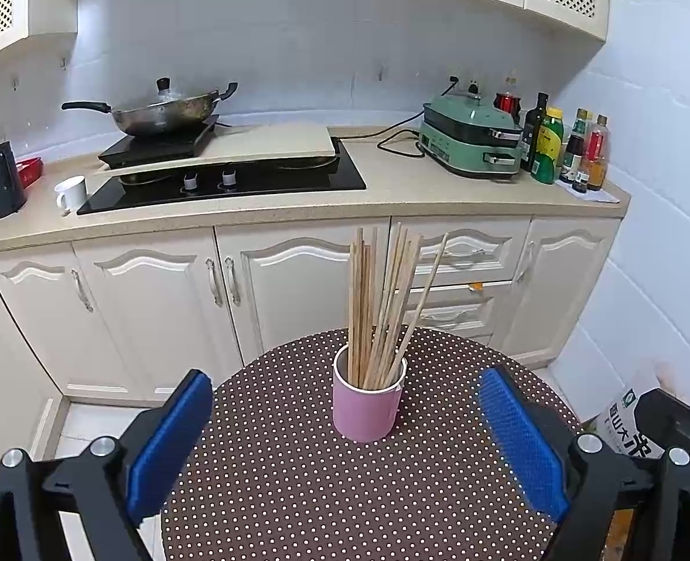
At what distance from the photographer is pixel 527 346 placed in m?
1.217

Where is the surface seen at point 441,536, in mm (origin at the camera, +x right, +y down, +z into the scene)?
(105, 280, 312)

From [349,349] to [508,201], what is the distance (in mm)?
640

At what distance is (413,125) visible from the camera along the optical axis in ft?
3.971

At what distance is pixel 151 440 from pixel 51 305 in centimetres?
108.0

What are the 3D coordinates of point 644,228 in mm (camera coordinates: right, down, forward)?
(920, -152, 821)

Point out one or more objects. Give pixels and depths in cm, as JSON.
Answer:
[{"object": "pink cup", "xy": [366, 407], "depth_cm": 37.1}]

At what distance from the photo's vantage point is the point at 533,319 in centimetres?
112.3

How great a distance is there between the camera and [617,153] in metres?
0.887

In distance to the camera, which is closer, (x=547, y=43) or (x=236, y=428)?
(x=236, y=428)

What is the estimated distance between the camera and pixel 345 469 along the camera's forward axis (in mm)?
386

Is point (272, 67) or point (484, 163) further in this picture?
point (272, 67)

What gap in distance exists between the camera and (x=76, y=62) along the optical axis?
0.845 m

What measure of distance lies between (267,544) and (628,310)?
1.180m

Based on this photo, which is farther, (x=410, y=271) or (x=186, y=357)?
(x=186, y=357)

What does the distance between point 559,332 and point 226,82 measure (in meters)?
1.508

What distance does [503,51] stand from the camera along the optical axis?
1064 millimetres

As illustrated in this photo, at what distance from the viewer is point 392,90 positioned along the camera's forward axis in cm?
114.1
